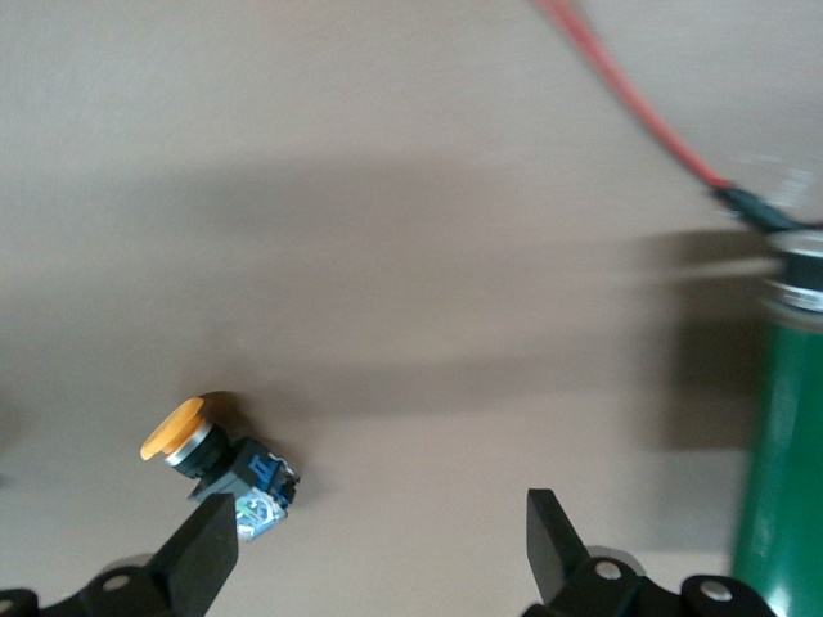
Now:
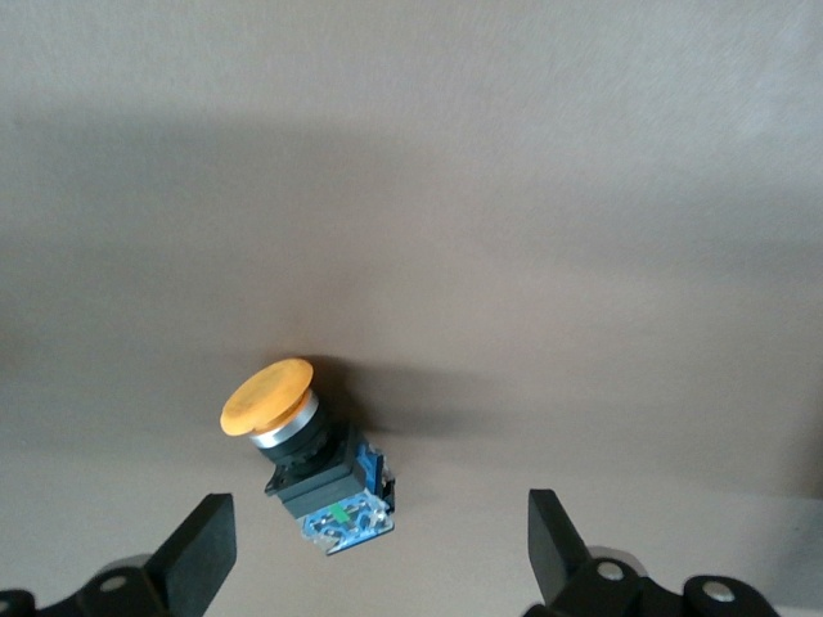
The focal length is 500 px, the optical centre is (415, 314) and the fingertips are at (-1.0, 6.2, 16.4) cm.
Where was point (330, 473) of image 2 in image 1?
[224, 479]
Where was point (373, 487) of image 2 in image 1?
[265, 486]
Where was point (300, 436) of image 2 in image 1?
[195, 454]
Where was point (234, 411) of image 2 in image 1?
[147, 443]
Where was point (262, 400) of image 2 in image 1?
[162, 431]
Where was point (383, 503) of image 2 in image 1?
[274, 497]
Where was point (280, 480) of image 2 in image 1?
[200, 488]
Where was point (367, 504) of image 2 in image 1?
[259, 499]
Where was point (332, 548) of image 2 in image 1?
[246, 535]
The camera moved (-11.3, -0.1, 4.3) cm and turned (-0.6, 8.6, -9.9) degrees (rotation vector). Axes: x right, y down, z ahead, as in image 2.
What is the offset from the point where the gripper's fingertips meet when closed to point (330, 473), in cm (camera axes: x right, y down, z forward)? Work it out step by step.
Match in image 1: (224, 479)
Lens distortion: small
Without the rotation = (224, 479) rotated by (0.6, -8.6, 9.9) degrees = (105, 441)
Shift in x = 105 - 330 = -225 px
Pixels from centre = 105 - 415 = -310 px
Depth = (focal length * move right - pixels from centre * move ahead) / shift = (500 * (-11.3) - (-310) * 4.3) / (-225) = (-5650 - (-1333)) / (-225) = -4317 / (-225) = 19.2 cm
Right of the camera = (x - centre x) * depth / focal length = (330 - 415) * 19.2 / 500 = -3.3 cm
Down from the camera = (y - centre y) * depth / focal length = (473 - 314) * 19.2 / 500 = 6.1 cm
Offset = (right, down, depth) - fingertips = (-3.3, 6.1, 19.2) - (-1.0, 6.2, 16.4) = (-2.3, -0.1, 2.8) cm
Would the fingertips close on that exact spot? no
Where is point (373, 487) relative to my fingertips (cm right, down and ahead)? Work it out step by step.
Match in image 1: (265, 486)
Lens distortion: small
Without the rotation = (265, 486) rotated by (0.6, -8.6, 9.9) degrees = (150, 454)
Shift in x = 150 - 373 = -223 px
Pixels from centre = 150 - 415 = -265 px
Depth = (focal length * move right - pixels from centre * move ahead) / shift = (500 * (-11.3) - (-265) * 4.3) / (-223) = (-5650 - (-1139.5)) / (-223) = -4510.5 / (-223) = 20.2 cm
Right of the camera = (x - centre x) * depth / focal length = (373 - 415) * 20.2 / 500 = -1.7 cm
Down from the camera = (y - centre y) * depth / focal length = (487 - 314) * 20.2 / 500 = 7.0 cm
Offset = (right, down, depth) - fingertips = (-1.7, 7.0, 20.2) - (-1.0, 6.2, 16.4) = (-0.7, 0.8, 3.8) cm
Would the fingertips close on that exact spot? no
